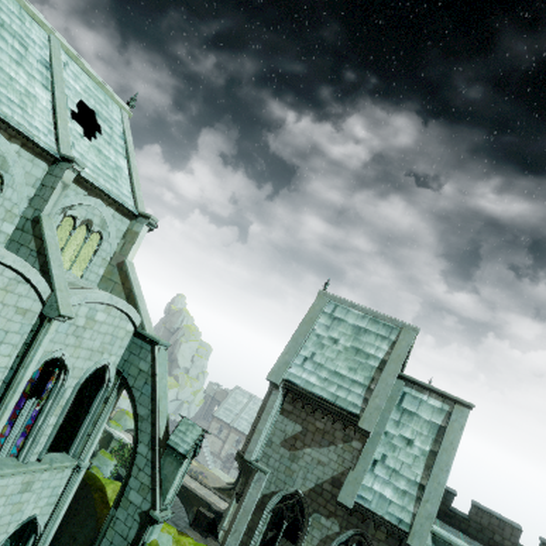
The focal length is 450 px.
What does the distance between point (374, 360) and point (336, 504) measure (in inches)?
269

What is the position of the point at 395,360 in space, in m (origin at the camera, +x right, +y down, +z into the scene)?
(5.93, 4.25, 23.29)

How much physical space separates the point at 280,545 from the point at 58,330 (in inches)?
831

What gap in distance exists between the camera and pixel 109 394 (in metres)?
20.2

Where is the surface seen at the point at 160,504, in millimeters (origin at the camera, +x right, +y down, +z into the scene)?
(-4603, 9217, 18203)

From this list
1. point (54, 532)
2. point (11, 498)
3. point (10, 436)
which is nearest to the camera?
point (11, 498)

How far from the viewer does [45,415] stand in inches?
683

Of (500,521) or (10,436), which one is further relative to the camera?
(500,521)

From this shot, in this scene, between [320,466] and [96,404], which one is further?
[320,466]

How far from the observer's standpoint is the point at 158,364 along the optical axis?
65.6 ft

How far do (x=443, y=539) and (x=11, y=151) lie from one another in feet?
82.3

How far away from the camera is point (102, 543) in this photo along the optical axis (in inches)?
719

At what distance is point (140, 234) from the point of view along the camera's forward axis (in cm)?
2235

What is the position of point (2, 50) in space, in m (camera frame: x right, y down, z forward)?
(-10.52, -8.66, 16.13)

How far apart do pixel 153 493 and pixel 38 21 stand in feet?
69.6

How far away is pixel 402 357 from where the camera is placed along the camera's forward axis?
2335cm

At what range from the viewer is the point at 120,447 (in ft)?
169

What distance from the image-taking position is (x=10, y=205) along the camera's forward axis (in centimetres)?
1644

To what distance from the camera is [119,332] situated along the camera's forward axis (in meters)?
19.7

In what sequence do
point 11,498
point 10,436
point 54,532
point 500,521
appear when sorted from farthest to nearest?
point 500,521
point 10,436
point 54,532
point 11,498

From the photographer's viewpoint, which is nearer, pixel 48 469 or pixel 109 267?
pixel 48 469

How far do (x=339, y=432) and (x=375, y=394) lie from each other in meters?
2.51

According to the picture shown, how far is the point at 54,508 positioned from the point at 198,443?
7.10 m
